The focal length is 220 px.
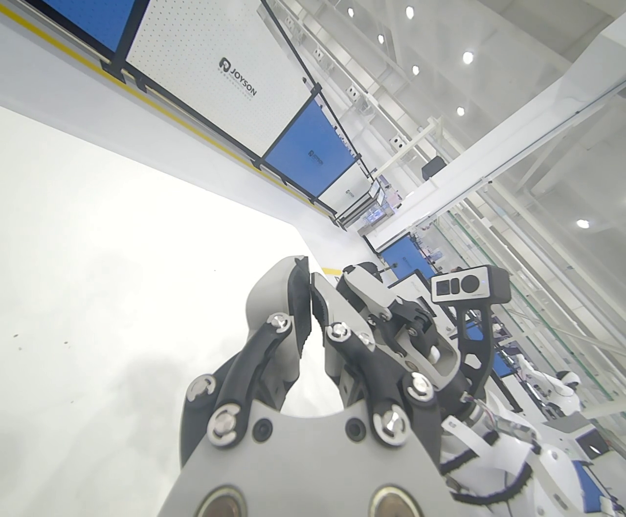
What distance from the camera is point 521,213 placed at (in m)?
3.24

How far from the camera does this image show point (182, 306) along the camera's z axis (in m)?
0.28

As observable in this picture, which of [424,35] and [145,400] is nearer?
[145,400]

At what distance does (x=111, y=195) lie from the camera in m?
0.28

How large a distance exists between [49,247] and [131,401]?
0.16 m

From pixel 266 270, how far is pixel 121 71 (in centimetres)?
161.1

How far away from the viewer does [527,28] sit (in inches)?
88.80

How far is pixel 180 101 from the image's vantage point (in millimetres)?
1381

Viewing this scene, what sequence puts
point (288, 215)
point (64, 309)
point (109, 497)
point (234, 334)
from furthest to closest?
point (288, 215) → point (234, 334) → point (64, 309) → point (109, 497)

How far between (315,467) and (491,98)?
426.7 centimetres

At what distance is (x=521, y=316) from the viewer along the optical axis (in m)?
3.33

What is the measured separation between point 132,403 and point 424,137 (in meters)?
4.42

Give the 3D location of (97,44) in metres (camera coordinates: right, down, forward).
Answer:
(-1.063, -1.110, 1.112)

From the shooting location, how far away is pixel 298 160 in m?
2.02

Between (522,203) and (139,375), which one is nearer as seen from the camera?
(139,375)

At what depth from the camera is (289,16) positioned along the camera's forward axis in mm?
3640

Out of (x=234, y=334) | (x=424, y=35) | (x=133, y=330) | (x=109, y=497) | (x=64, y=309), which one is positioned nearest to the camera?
(x=109, y=497)

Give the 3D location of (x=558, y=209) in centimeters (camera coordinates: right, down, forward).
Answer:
(342.8, -73.1, 295.9)

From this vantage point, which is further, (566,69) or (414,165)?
(414,165)

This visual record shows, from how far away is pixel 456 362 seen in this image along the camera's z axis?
0.547ft

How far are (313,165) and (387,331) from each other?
86.12 inches

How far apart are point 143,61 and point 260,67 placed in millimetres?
651

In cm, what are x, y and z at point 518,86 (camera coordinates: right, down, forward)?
(245.1, -204.8, 252.1)
